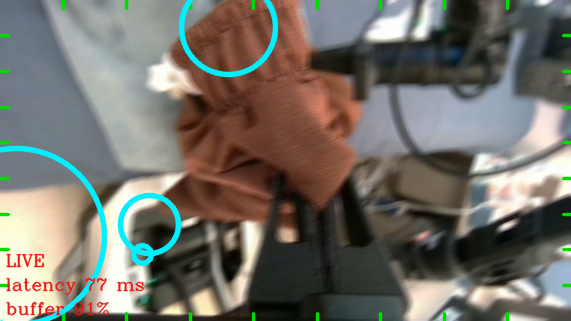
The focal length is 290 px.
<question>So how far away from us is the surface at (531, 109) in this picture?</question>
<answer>approx. 1.157 meters</answer>
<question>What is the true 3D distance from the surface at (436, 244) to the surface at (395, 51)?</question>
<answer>approx. 0.400 meters</answer>
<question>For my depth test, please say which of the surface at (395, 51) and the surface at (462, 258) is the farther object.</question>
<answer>the surface at (462, 258)</answer>
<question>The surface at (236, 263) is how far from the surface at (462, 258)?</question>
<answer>approx. 0.657 meters</answer>
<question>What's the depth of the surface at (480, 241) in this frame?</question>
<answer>approx. 0.476 meters</answer>
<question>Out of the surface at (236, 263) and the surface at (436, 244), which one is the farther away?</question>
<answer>the surface at (236, 263)</answer>
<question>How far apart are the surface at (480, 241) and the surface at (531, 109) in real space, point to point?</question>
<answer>approx. 1.023 meters</answer>
